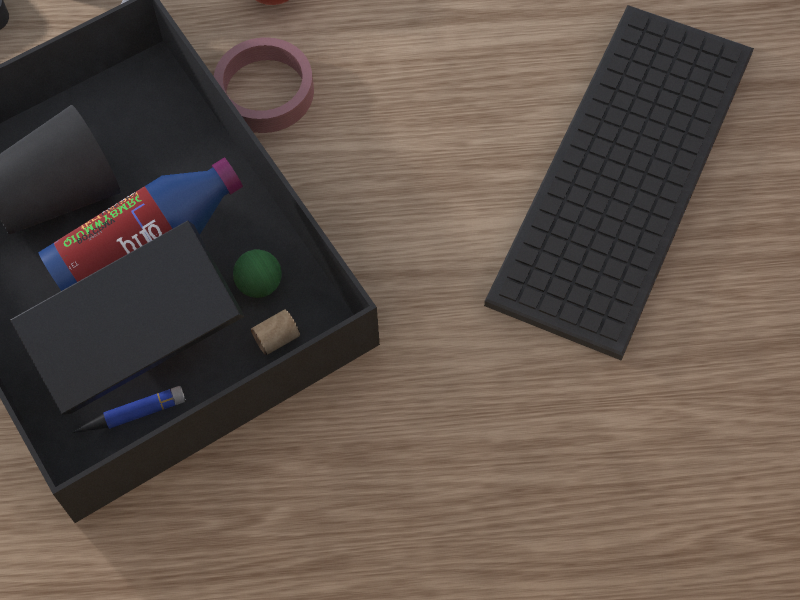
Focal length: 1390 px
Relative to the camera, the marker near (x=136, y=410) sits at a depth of 118 centimetres.
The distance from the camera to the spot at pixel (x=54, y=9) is 140 centimetres.
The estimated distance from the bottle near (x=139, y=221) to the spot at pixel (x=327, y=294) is 18 centimetres.
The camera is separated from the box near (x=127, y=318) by 113 centimetres.
